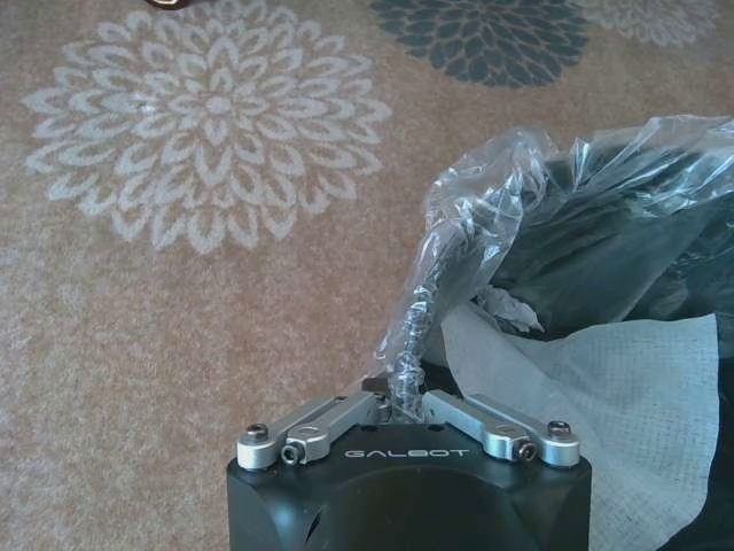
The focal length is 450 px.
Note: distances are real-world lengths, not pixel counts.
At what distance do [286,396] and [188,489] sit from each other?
116mm

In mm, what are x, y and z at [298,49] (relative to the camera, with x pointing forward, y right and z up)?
(657, -103, 339)

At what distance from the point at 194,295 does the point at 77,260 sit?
0.427 feet

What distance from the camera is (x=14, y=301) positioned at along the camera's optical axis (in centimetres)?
44.8

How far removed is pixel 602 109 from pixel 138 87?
668 millimetres

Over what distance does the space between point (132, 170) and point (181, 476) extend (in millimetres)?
351

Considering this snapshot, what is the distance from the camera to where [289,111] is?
23.77 inches

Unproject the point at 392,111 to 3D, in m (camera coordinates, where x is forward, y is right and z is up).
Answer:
(0.629, 0.032, 0.237)

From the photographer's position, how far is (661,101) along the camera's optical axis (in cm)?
71.6

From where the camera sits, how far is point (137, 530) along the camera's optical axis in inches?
14.99

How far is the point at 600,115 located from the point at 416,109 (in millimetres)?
288

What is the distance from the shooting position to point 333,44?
2.202 feet

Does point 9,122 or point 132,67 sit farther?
point 132,67

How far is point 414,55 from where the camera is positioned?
0.685 m

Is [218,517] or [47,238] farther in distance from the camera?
[47,238]

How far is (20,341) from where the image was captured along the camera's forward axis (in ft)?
1.419

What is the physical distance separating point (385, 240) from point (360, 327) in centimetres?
11.5

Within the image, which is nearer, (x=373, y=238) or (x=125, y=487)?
(x=125, y=487)

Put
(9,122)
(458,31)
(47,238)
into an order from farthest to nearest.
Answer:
1. (458,31)
2. (9,122)
3. (47,238)

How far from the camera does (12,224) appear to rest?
0.482m

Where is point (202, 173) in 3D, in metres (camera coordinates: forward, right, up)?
(0.543, -0.201, 0.130)

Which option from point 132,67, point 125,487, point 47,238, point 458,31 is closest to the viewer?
point 125,487

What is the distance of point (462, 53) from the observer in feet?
2.302
